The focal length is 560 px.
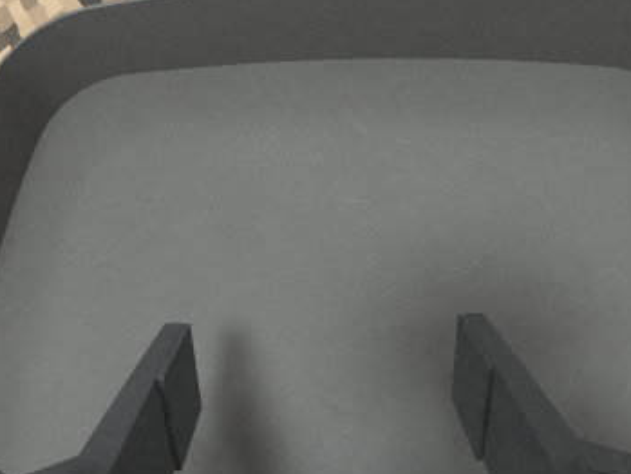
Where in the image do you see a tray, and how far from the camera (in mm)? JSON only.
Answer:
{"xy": [346, 292], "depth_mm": 160}

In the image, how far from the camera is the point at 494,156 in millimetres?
174

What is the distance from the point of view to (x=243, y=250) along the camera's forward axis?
172 mm

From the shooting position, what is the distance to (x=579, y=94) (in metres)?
0.180

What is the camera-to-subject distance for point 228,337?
159 mm

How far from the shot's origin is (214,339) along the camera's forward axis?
16.0 cm

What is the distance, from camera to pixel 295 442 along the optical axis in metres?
0.143

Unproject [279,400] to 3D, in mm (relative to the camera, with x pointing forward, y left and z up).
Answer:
(149, 10, -45)

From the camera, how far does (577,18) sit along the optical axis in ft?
0.551

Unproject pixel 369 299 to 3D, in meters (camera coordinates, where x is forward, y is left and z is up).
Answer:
(0.158, -0.015, -0.018)

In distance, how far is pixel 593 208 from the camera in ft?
0.525

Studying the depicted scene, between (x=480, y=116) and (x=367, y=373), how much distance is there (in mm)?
94
